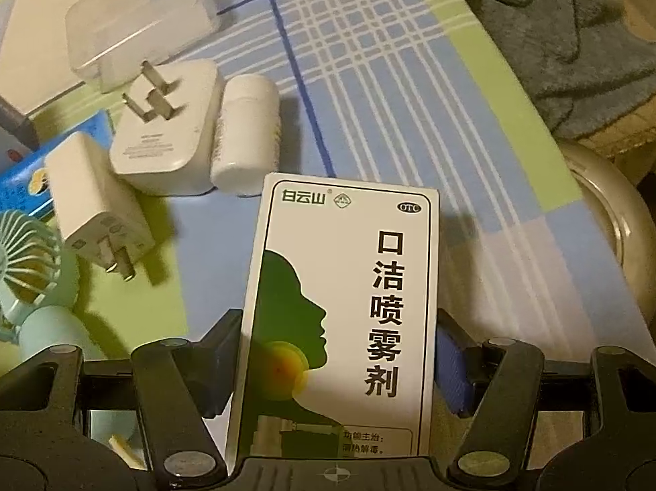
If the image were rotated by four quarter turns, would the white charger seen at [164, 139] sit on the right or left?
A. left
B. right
A
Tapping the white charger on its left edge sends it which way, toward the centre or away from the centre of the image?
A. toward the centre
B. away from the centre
A
